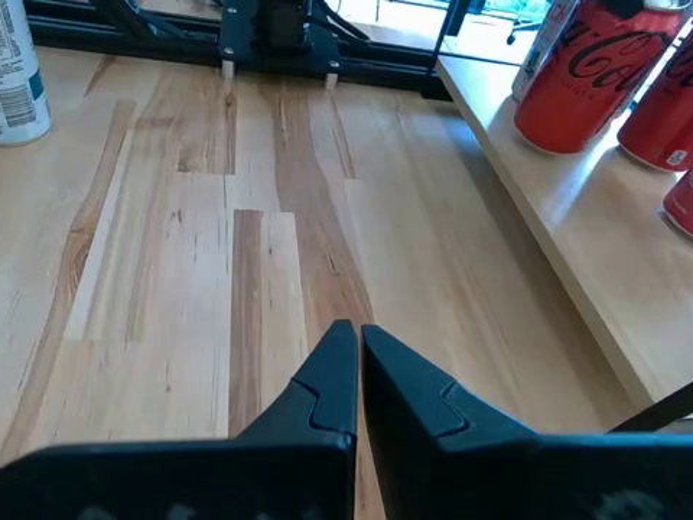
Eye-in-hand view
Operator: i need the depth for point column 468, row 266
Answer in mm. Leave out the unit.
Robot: 349
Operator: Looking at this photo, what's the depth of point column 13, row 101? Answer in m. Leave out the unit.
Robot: 0.308
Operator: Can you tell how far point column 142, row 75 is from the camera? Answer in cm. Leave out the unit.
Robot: 43.7
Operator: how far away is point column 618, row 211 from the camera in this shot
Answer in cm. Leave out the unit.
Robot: 35.7
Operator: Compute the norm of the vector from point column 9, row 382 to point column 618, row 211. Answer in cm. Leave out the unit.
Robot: 40.3
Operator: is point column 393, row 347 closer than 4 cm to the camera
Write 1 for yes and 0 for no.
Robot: 0
